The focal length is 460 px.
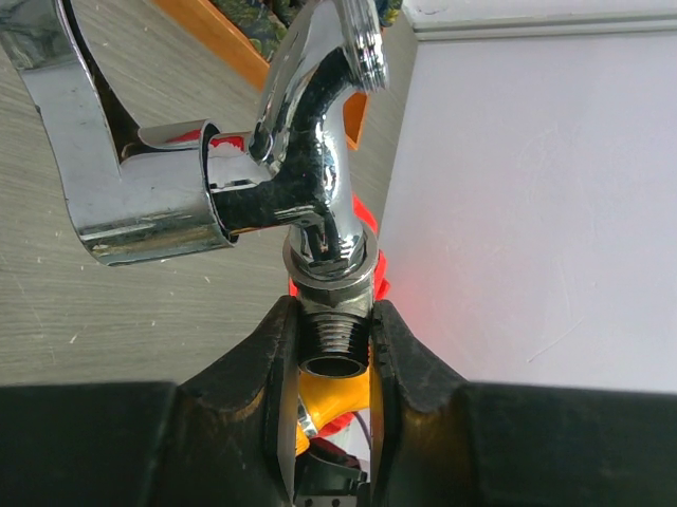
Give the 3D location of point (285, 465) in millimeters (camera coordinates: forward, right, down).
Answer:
(103, -12, 48)

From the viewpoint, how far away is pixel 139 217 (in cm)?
10.3

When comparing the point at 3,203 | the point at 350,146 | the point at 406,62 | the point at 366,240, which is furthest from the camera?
the point at 406,62

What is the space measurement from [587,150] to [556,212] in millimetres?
117

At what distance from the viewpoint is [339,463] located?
0.55 m

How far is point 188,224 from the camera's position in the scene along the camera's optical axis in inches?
4.13

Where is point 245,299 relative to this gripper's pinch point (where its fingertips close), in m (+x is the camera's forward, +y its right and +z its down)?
(0.398, -0.108, 0.036)

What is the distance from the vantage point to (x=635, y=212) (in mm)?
733

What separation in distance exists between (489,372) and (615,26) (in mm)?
625

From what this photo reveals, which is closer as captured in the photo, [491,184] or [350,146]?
[350,146]

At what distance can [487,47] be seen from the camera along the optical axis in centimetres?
87.0

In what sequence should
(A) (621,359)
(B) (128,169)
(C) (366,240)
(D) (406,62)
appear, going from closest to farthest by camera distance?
1. (B) (128,169)
2. (C) (366,240)
3. (A) (621,359)
4. (D) (406,62)

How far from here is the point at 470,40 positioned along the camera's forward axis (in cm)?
88.5

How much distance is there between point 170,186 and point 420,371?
0.07 m

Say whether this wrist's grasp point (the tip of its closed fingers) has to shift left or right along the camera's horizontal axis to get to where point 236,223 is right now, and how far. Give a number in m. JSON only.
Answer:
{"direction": "left", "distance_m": 0.021}

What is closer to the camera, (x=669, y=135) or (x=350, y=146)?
(x=350, y=146)

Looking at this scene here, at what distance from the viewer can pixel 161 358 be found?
44.4 centimetres

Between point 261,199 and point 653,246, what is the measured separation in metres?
0.80

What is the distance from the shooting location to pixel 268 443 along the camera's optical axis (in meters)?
0.08

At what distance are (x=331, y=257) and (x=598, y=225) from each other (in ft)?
2.52

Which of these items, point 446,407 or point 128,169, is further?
point 128,169

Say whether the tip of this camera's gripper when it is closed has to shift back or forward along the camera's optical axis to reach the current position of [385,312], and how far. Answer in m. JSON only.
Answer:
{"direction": "back", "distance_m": 0.021}

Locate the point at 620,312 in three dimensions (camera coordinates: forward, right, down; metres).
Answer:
(0.723, 0.449, 0.094)

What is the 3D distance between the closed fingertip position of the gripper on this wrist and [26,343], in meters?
0.29

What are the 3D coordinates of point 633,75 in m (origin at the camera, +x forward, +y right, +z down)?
(0.761, 0.493, -0.299)

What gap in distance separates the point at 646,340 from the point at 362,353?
75.1cm

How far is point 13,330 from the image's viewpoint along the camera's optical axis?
31.6cm
